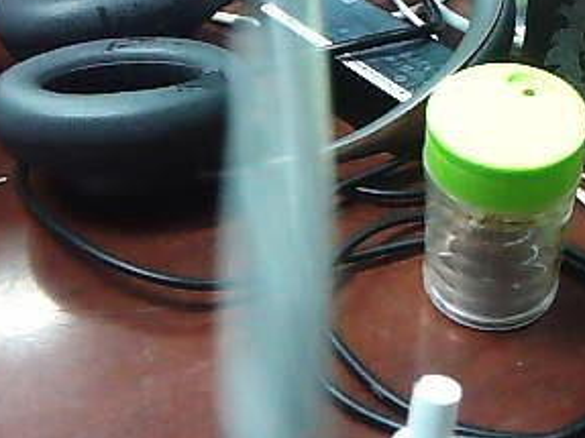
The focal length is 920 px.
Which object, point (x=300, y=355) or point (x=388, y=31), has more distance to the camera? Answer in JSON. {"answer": "point (x=388, y=31)"}
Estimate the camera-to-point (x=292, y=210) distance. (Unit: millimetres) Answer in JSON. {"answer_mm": 368}
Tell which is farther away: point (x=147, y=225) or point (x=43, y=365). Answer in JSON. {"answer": "point (x=147, y=225)"}
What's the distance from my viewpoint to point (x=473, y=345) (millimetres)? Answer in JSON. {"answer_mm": 313}
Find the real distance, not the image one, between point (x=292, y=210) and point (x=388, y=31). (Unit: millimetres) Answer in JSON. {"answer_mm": 99}
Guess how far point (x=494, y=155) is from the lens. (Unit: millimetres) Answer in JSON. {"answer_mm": 264}
